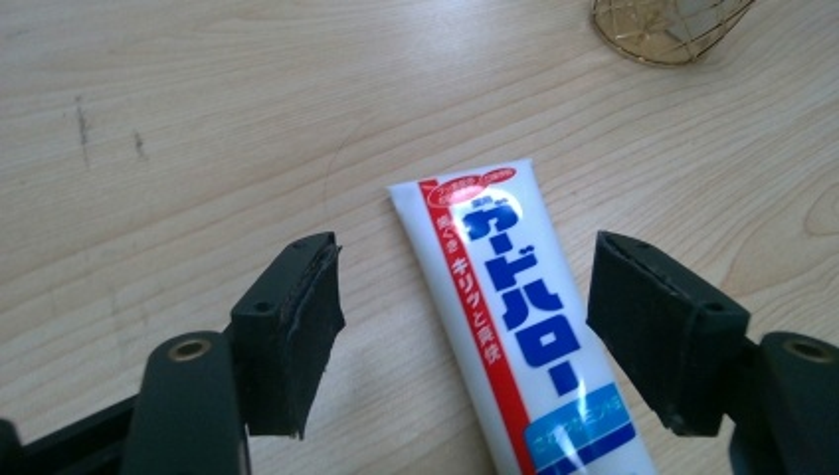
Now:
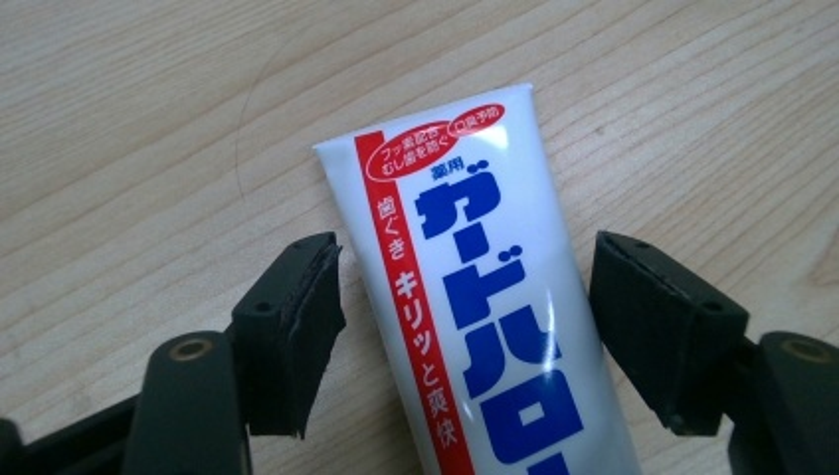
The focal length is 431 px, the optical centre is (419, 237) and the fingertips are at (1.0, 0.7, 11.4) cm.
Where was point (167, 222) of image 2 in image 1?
[271, 234]
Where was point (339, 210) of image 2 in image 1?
[404, 227]
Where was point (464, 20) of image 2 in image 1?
[483, 120]
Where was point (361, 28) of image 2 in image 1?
[414, 120]
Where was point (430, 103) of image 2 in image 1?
[463, 167]
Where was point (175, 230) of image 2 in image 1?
[276, 240]
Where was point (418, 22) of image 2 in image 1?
[453, 119]
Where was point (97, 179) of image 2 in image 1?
[219, 202]
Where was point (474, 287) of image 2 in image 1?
[505, 268]
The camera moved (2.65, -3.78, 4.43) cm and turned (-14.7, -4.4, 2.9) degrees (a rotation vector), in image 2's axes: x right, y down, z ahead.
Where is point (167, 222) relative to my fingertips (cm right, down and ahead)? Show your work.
Same point in image 1: (271, 234)
Lens distortion: small
Corrected for the turn = (271, 234) rotated by (14.7, 4.4, -2.9) degrees = (300, 129)
Parallax in x = 300 - 167 = 133 px
Pixels from centre = 300 - 419 = -119 px
Depth = (focal length * move right - pixels from centre * move ahead) / parallax = (431 * 2.65 - (-119) * 4.43) / 133 = (1142.15 - (-527.17)) / 133 = 1669.32 / 133 = 12.6 cm
Right of the camera = (x - centre x) * depth / focal length = (167 - 419) * 12.6 / 431 = -7.4 cm
Down from the camera = (y - centre y) * depth / focal length = (222 - 237) * 12.6 / 431 = -0.4 cm
Offset = (right, down, depth) - fingertips = (-7.4, -0.4, 12.6) - (1.0, 0.7, 11.4) = (-8.4, -1.1, 1.2) cm
Between the fingers? no
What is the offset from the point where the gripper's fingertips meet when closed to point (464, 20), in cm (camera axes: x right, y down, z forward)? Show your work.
Same point in image 1: (483, 120)
Lens distortion: small
Corrected for the turn = (483, 120) rotated by (14.7, 4.4, -2.9) degrees = (517, -18)
Parallax in x = 517 - 464 = 53 px
Pixels from centre = 517 - 419 = 98 px
Depth = (focal length * move right - pixels from centre * move ahead) / parallax = (431 * 2.65 - 98 * 4.43) / 53 = (1142.15 - 434.14) / 53 = 708.01 / 53 = 13.4 cm
Right of the camera = (x - centre x) * depth / focal length = (464 - 419) * 13.4 / 431 = 1.4 cm
Down from the camera = (y - centre y) * depth / focal length = (20 - 237) * 13.4 / 431 = -6.7 cm
Offset = (right, down, depth) - fingertips = (1.4, -6.7, 13.4) - (1.0, 0.7, 11.4) = (0.4, -7.4, 2.0) cm
Between the fingers? no
